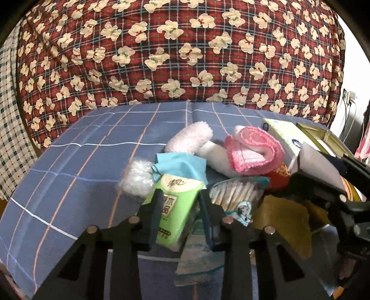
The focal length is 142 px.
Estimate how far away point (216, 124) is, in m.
0.327
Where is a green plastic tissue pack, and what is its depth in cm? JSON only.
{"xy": [175, 203], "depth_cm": 11.0}
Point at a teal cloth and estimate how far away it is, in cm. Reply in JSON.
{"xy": [182, 165], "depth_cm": 15.8}
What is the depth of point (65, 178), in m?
0.174
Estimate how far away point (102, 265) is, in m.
0.050
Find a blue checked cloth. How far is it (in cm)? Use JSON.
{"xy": [69, 166], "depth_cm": 19.7}
